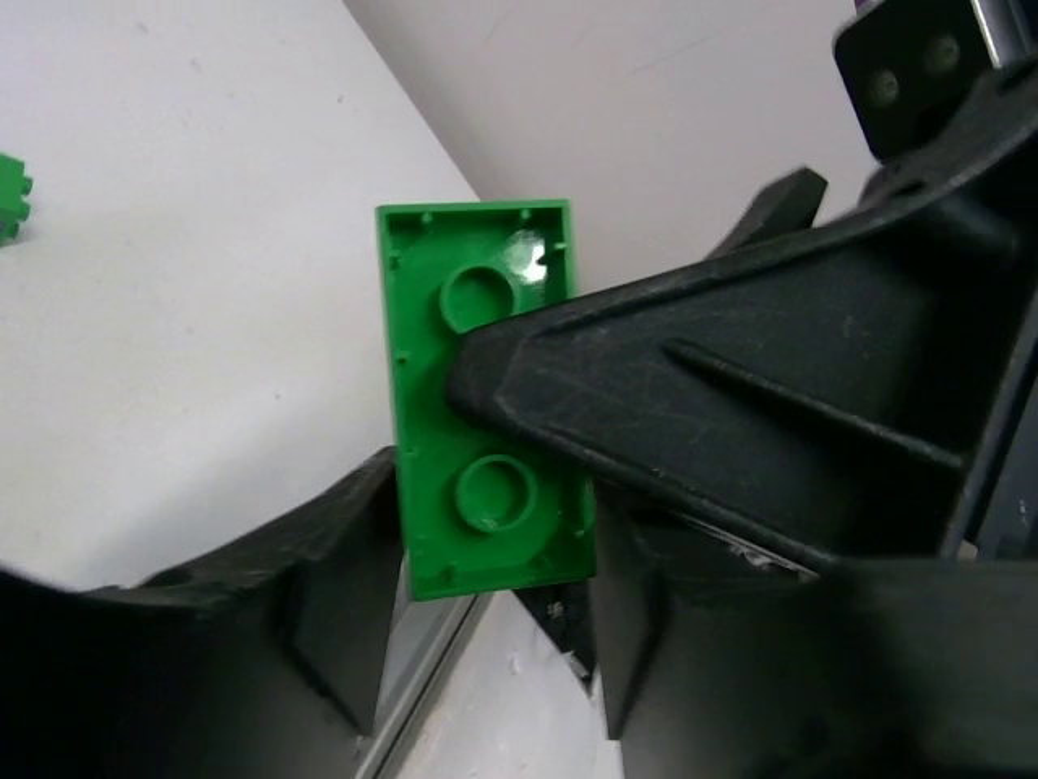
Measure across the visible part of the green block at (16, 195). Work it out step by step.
Physical size ~ 3.6 cm
Edge pixels: (16, 159), (16, 236)
Size in pixels = 236 - 159 = 77 px
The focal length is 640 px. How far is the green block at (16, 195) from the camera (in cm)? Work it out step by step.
Depth = focal length * physical size / size in pixels = 640 * 3.6 / 77 = 29.9 cm
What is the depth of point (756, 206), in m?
0.183
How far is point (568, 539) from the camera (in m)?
0.111
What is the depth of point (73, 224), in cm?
34.2
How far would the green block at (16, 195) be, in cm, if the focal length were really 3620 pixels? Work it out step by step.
Depth = focal length * physical size / size in pixels = 3620 * 3.6 / 77 = 169.2 cm
